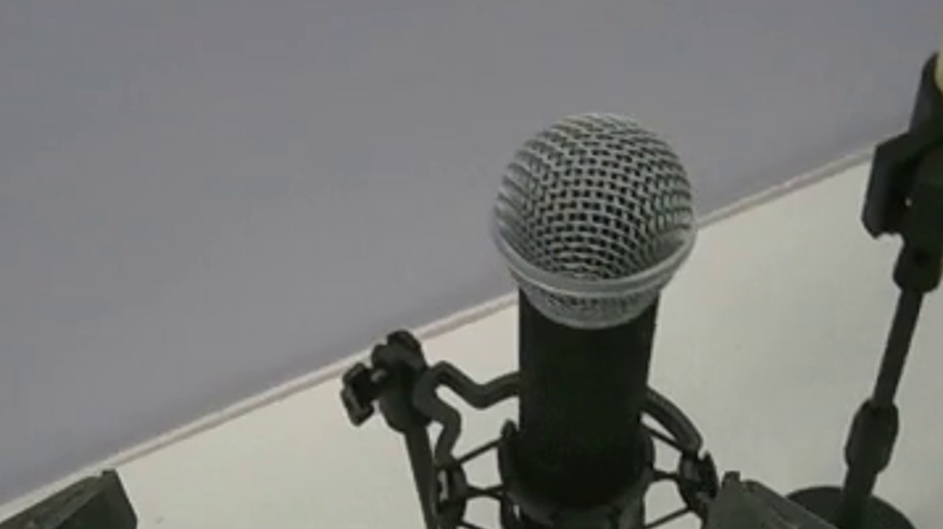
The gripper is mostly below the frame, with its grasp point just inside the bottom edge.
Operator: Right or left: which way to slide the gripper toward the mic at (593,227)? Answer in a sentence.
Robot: Pretty sure it's right.
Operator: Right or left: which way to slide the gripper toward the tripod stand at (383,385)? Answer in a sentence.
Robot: Pretty sure it's left.
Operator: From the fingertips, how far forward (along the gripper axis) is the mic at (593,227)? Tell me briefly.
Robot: 10.5 centimeters from the fingertips.
